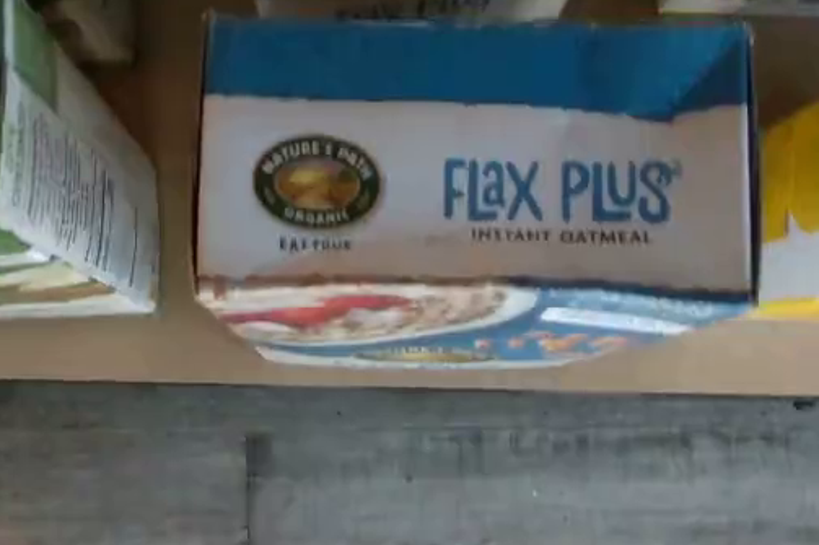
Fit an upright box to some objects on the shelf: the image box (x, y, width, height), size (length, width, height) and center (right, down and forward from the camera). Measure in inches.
1. blue oatmeal box: [195, 18, 564, 350]; [4.8, 3.0, 8.0]; [0.3, -0.3, 12.6] in

